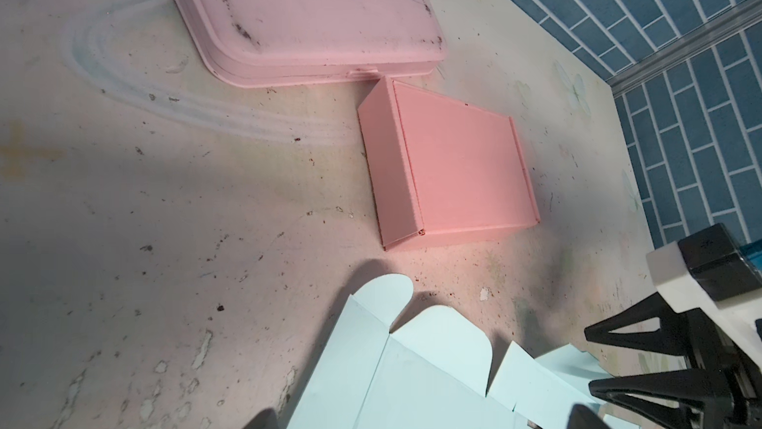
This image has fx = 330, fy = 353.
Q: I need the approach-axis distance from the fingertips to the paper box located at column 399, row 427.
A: 77 millimeters.
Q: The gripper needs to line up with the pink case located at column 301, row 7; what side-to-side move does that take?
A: Left 72 millimeters.
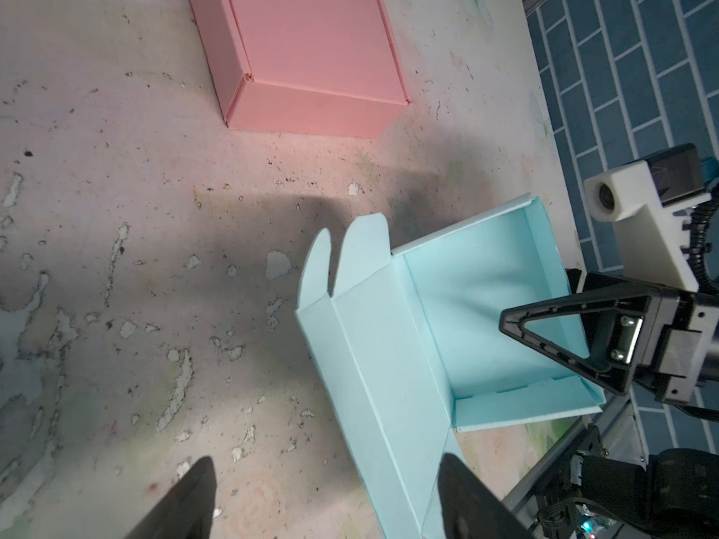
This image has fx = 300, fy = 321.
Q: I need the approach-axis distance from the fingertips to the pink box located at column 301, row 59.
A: 178 millimeters.
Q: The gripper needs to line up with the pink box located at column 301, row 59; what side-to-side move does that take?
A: Left 12 millimeters.
